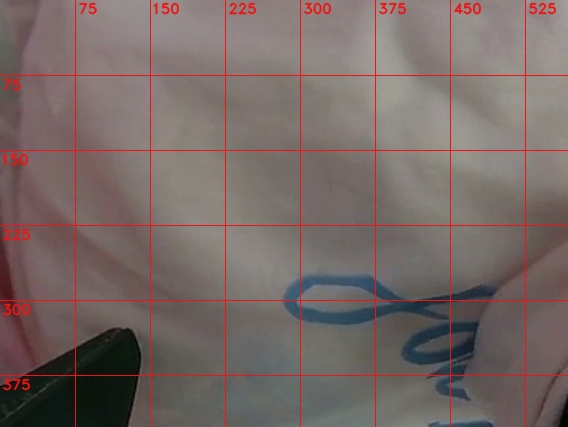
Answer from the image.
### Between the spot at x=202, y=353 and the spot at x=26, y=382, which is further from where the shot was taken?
the spot at x=202, y=353

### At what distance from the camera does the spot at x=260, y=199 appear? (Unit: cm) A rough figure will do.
approximately 14 cm

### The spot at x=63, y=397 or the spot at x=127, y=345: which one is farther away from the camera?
the spot at x=127, y=345

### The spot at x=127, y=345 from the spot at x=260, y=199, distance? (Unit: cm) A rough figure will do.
approximately 5 cm

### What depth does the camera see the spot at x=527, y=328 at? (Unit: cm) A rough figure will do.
approximately 13 cm

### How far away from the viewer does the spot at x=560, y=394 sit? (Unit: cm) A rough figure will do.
approximately 11 cm

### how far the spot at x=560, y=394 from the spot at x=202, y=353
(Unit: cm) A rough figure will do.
approximately 8 cm

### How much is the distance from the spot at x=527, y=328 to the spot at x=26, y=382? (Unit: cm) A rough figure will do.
approximately 10 cm

